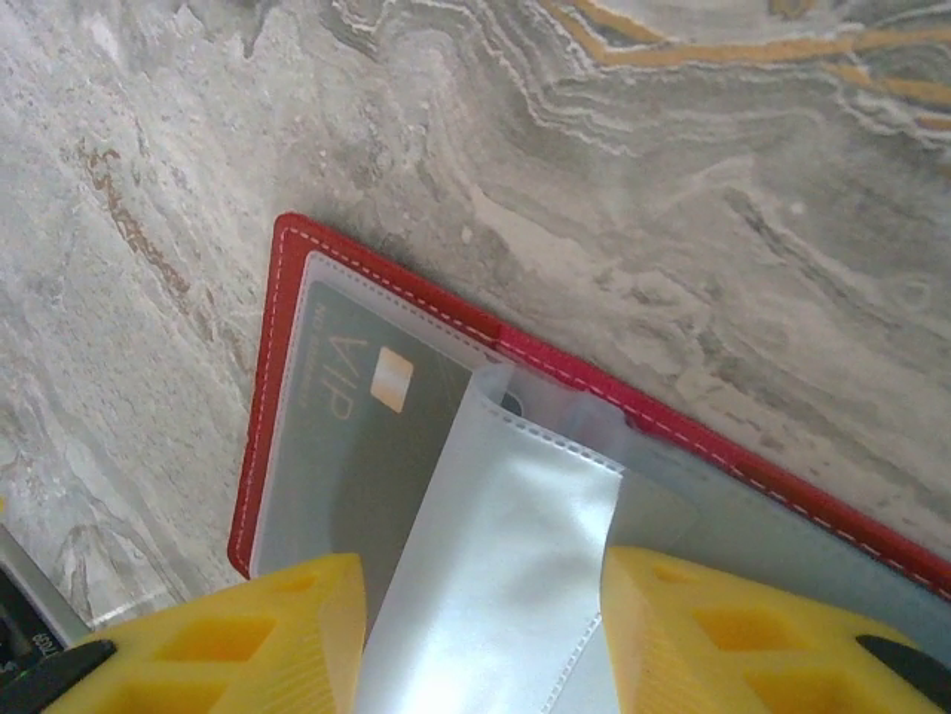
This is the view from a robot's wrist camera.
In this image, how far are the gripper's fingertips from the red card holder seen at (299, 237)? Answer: about 8.2 centimetres
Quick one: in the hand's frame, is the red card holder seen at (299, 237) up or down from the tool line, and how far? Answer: up by 4.1 centimetres
